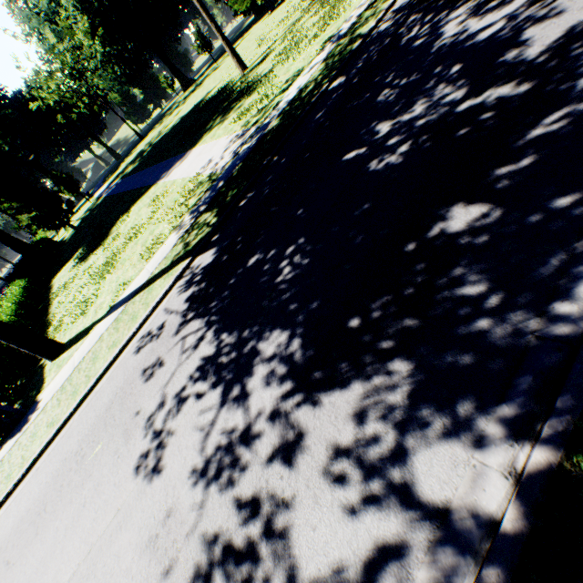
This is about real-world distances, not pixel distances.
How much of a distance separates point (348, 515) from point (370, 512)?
24 centimetres

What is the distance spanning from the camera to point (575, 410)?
7.83 feet

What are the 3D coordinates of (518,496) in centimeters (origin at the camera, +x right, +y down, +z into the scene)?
(180, 162, 231)

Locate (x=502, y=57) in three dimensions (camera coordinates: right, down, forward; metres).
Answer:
(4.07, -4.51, 5.63)

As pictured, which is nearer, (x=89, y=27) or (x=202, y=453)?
(x=202, y=453)

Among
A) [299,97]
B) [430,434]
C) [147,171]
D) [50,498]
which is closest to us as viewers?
[430,434]

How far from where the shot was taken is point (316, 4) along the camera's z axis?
2327cm

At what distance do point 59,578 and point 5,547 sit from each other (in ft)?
9.87

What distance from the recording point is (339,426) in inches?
141

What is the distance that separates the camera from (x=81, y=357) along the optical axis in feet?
33.0

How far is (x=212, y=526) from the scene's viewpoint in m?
3.83

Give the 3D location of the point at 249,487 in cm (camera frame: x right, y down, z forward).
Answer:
(-56, 258, 383)

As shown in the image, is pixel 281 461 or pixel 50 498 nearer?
pixel 281 461

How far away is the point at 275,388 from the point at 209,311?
3.15 metres

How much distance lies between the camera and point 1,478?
841 centimetres

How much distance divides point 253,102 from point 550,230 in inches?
695

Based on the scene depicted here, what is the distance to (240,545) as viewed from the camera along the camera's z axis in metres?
3.49

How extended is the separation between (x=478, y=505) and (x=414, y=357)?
1444 mm

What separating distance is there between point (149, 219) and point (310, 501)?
16074 millimetres

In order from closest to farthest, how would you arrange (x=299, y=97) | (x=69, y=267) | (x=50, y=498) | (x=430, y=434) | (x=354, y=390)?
(x=430, y=434), (x=354, y=390), (x=50, y=498), (x=299, y=97), (x=69, y=267)

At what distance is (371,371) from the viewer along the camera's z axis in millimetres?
3721

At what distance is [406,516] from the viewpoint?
2736mm

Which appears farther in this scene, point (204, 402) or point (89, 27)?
point (89, 27)
